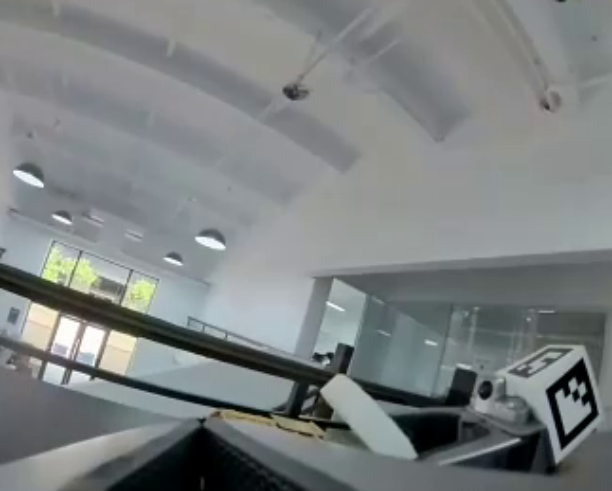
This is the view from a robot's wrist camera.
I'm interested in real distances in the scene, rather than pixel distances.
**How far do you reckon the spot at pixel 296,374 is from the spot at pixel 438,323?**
Close to 4.2 m.

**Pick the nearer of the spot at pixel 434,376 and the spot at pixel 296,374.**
The spot at pixel 296,374 is the nearer one.

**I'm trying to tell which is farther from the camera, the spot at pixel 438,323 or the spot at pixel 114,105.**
The spot at pixel 438,323 is further away.

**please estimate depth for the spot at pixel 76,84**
The spot at pixel 76,84 sits about 3.1 m away.

